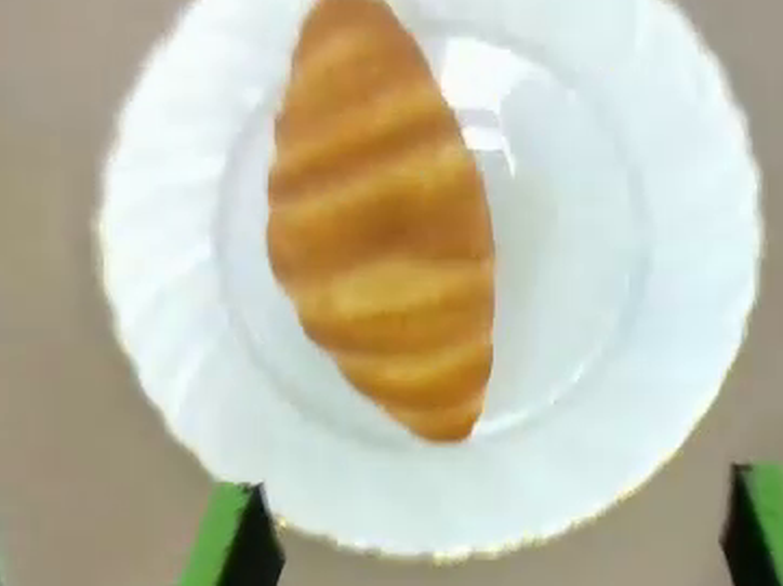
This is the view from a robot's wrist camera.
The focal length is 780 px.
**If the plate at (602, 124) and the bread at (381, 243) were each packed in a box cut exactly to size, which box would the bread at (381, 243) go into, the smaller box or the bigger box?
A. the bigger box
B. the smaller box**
B

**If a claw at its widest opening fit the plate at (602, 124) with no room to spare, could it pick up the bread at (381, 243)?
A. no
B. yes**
B

